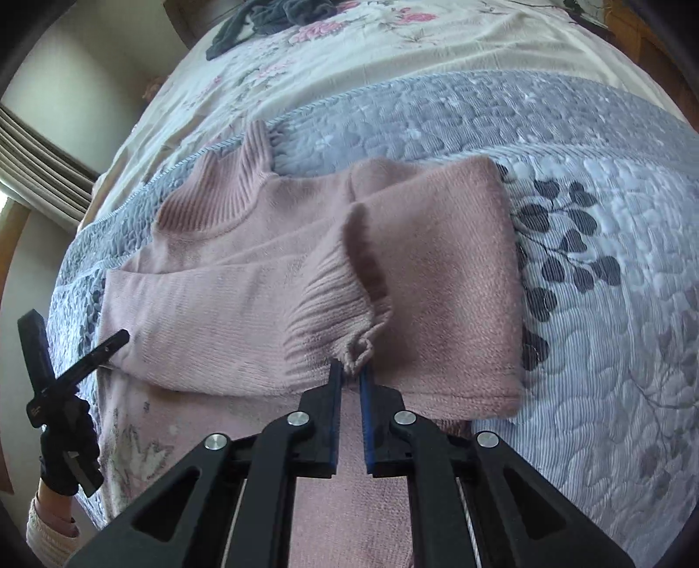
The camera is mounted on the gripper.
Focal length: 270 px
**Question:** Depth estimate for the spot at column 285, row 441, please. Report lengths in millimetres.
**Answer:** About 65 millimetres from the camera.

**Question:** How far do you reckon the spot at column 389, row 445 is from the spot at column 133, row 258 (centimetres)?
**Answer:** About 42.3 centimetres apart.

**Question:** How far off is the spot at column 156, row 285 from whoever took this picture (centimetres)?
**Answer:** Close to 25.9 centimetres.

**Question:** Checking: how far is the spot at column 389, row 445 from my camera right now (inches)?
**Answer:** It's 2.7 inches away.

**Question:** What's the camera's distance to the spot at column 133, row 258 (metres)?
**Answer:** 0.304 metres.

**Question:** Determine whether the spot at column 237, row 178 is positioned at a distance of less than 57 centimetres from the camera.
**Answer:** Yes

